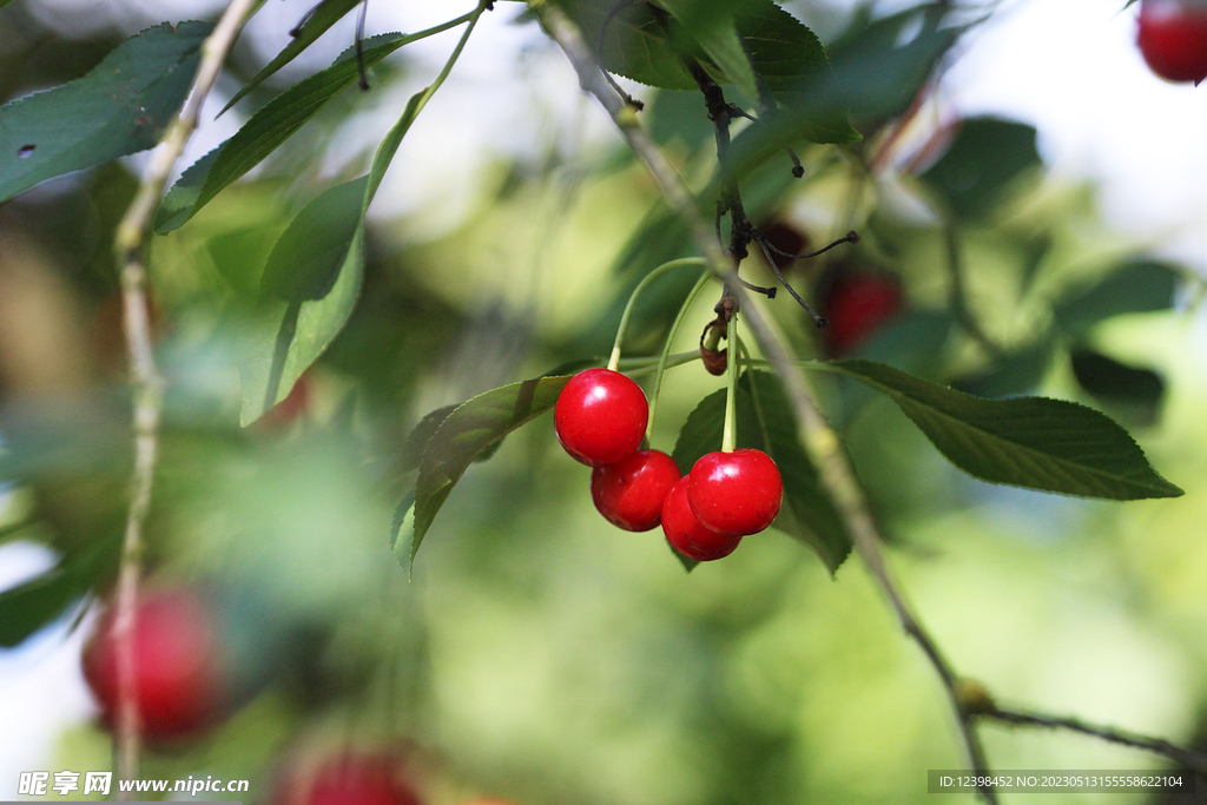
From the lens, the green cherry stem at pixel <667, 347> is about 19 cm away.
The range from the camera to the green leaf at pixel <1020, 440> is 19 cm.
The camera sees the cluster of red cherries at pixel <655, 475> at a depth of 19 cm.
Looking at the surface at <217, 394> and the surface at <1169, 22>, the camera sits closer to the surface at <217, 394>.
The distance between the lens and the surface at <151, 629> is 28 cm.
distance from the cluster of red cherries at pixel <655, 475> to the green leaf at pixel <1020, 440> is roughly 7 cm
